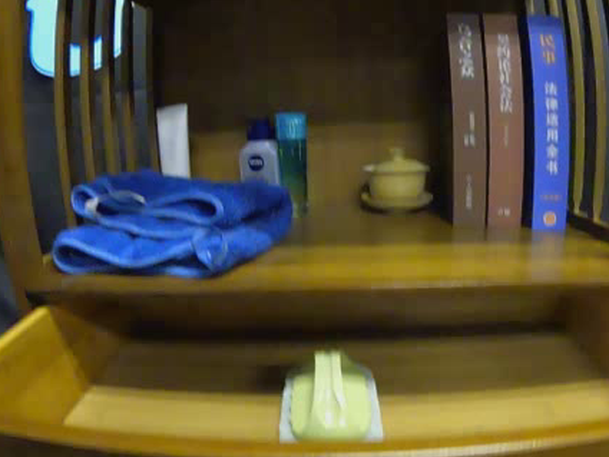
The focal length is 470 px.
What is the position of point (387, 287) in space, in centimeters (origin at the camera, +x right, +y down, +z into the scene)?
(5.7, 4.6, 31.7)

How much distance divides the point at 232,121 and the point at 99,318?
36.7cm

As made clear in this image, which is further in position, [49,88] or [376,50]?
[49,88]

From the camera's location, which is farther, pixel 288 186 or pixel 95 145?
pixel 288 186

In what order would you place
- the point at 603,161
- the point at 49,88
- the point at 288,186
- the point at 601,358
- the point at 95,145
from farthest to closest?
the point at 49,88
the point at 288,186
the point at 95,145
the point at 603,161
the point at 601,358

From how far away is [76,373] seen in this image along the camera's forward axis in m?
0.368

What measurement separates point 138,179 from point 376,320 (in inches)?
11.72

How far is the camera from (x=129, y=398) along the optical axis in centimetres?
36.8

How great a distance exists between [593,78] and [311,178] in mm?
395

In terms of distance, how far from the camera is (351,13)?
594 millimetres

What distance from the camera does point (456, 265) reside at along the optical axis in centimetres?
34.4

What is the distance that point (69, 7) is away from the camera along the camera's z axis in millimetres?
394

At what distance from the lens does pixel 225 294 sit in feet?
1.072

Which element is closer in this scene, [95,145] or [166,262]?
[166,262]

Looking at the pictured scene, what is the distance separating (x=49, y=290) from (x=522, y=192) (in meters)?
0.467

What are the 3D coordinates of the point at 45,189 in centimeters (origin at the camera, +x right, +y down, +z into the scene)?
(-62.5, -12.8, 101.3)

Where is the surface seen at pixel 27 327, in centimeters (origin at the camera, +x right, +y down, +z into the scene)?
(-21.5, 7.8, 30.9)

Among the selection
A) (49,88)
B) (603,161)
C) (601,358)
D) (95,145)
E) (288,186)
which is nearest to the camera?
(601,358)

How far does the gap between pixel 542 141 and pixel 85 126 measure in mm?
471

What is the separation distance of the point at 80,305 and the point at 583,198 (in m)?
0.533

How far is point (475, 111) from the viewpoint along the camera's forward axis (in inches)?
17.67

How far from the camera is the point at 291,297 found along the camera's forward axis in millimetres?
324

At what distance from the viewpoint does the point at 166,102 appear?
65.5 cm
